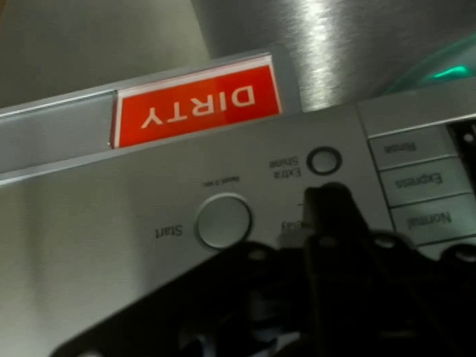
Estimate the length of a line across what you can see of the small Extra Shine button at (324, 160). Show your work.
Real size ~ 1.3 cm
Edge pixels: (307, 160), (341, 160)
Size in the image = 341 - 307 = 34 px
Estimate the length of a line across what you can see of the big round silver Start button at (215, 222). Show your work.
Real size ~ 2.3 cm
Edge pixels: (194, 232), (250, 208)
Size in the image = sqrt((250 - 194)**2 + (232 - 208)**2) = 61 px
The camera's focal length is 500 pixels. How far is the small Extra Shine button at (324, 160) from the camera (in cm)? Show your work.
Depth = focal length * real size / size in the image = 500 * 1.3 / 34 = 19.1 cm
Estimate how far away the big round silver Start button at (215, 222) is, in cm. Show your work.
Depth = focal length * real size / size in the image = 500 * 2.3 / 61 = 18.9 cm
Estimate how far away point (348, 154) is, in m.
0.190
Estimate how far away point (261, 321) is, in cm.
12.3
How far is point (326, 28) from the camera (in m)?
0.261
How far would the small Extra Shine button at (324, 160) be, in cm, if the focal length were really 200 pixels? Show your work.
Depth = focal length * real size / size in the image = 200 * 1.3 / 34 = 7.6 cm
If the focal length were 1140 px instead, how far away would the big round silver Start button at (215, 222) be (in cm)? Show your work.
Depth = focal length * real size / size in the image = 1140 * 2.3 / 61 = 43.0 cm
